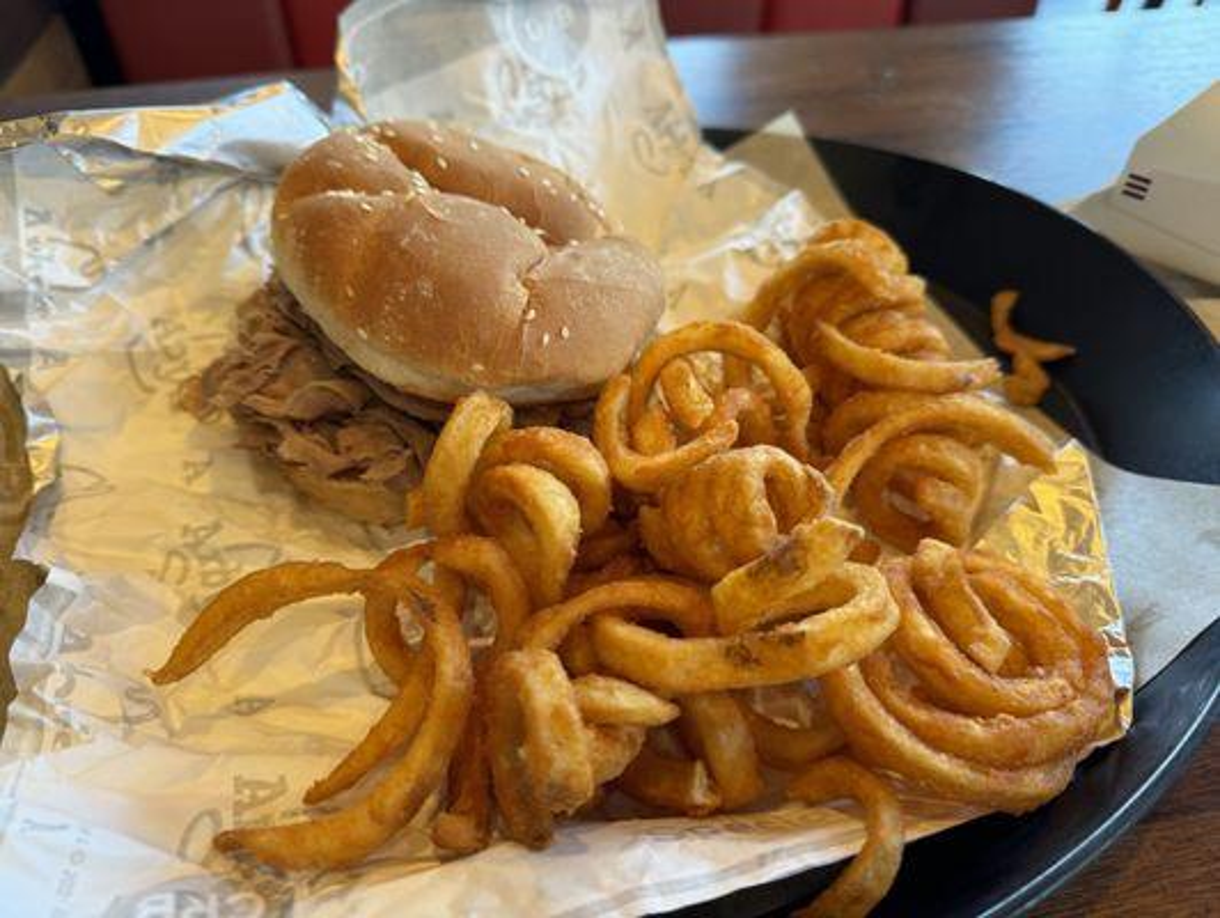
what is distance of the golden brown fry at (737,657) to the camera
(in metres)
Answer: 0.276 metres
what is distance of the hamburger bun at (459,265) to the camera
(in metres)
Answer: 0.351 metres
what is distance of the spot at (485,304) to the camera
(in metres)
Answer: 0.348 metres
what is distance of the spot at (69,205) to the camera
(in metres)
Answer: 0.395 metres
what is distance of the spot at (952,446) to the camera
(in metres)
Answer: 0.350 metres
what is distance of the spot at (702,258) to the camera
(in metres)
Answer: 0.455 metres
